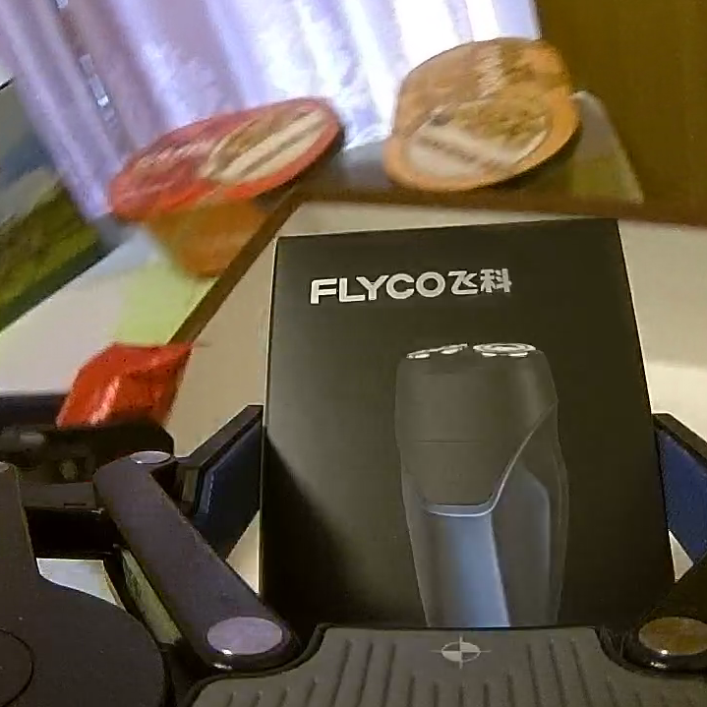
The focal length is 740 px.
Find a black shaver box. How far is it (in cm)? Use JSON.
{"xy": [461, 422], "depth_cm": 12.1}
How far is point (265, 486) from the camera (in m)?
0.118
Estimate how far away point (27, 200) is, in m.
0.571
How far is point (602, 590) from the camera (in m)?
0.105
